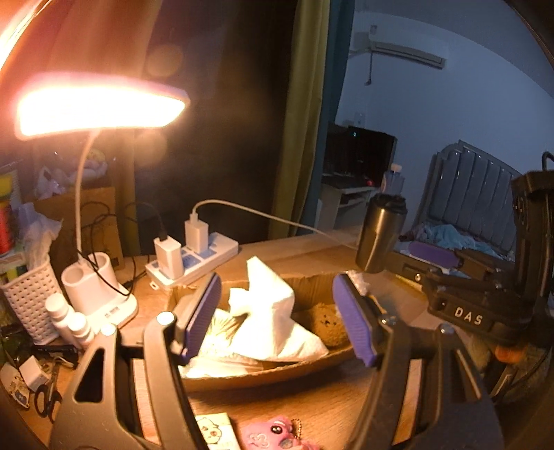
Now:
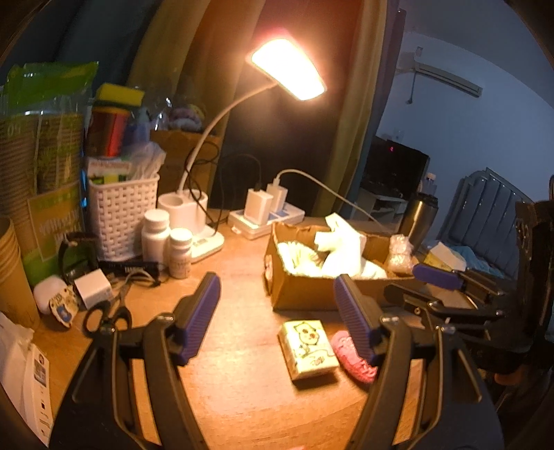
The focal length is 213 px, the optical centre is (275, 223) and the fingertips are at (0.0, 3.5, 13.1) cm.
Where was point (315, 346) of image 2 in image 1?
[216, 446]
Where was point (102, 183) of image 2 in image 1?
[6, 282]
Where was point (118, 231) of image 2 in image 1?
[35, 319]
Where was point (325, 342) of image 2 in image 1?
[229, 440]
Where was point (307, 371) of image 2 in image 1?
out of view
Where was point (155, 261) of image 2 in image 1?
[71, 344]
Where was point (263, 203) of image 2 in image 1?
[169, 256]
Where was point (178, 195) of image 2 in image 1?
[80, 265]
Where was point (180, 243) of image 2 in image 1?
[77, 332]
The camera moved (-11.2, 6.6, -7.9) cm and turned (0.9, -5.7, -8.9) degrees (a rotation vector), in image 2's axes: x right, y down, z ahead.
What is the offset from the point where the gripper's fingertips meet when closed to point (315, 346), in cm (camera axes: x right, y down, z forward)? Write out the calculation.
In image 1: (216, 446)
Lens distortion: too large to triangulate
Depth ~ 18.3 cm
Right of the camera ~ 4.1 cm
Down from the camera ~ 12.3 cm
From the fingertips = (right, down, depth) - fingertips = (4.1, 12.3, 18.3) - (0.0, 3.5, 13.1) = (4.1, 8.8, 5.2) cm
Between the fingers? no
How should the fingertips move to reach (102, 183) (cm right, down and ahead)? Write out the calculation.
In image 1: (6, 282)
Lens distortion: too large to triangulate
Depth ~ 18.4 cm
Right of the camera ~ -20.2 cm
Down from the camera ~ -4.6 cm
From the fingertips = (right, down, depth) - fingertips = (-20.2, -4.6, 18.4) - (0.0, 3.5, 13.1) = (-20.2, -8.1, 5.3) cm
Between the fingers? no
